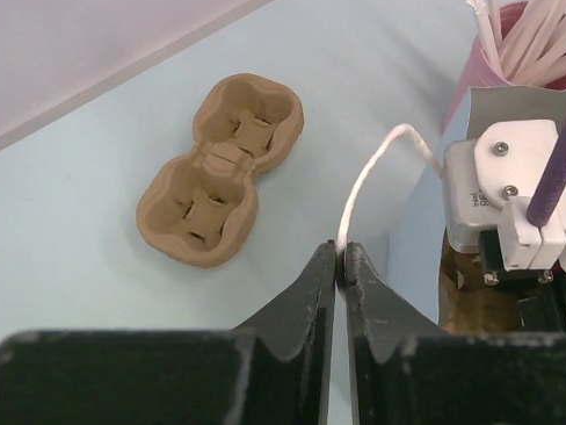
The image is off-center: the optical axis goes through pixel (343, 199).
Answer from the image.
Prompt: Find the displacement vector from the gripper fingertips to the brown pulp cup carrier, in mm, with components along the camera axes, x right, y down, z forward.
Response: (-154, -4, 330)

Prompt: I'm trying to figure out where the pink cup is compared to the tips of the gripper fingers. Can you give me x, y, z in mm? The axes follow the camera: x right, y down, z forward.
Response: (126, -134, 271)

